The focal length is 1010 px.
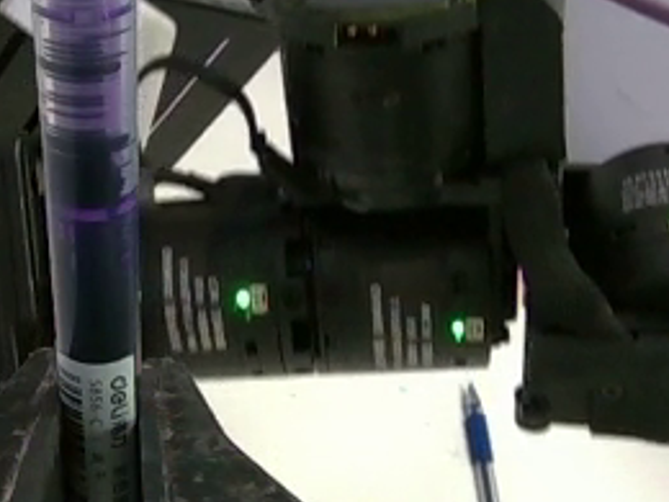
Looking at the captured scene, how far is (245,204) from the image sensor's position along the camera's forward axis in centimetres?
28.6

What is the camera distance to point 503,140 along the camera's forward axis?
254mm

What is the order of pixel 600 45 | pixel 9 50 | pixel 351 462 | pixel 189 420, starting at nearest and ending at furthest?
pixel 189 420 → pixel 9 50 → pixel 351 462 → pixel 600 45

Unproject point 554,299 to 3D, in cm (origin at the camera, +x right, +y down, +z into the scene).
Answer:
(5.2, 1.2, 25.8)

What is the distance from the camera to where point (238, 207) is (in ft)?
0.936

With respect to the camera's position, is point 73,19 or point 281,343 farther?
point 281,343

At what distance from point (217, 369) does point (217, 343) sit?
0.034ft

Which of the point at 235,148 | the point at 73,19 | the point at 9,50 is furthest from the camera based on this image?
the point at 235,148

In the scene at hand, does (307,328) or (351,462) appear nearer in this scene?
(307,328)

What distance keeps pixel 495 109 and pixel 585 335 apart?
59 millimetres

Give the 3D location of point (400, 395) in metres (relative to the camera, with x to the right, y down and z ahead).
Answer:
(0.034, 0.077, 0.555)

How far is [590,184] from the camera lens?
11.52 inches

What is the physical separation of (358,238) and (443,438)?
0.997ft

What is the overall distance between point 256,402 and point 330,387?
0.055 metres

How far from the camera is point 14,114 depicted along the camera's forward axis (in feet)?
1.312

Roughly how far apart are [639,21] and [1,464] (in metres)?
0.852

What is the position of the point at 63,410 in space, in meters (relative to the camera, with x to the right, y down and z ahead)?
(-0.031, 0.019, 0.114)

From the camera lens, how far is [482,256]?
0.272m

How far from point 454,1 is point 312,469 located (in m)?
0.290

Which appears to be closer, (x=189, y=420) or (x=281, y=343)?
(x=189, y=420)

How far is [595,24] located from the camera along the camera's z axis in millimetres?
899

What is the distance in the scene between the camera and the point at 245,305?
279 millimetres

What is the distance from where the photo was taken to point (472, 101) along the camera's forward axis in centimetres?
25.0
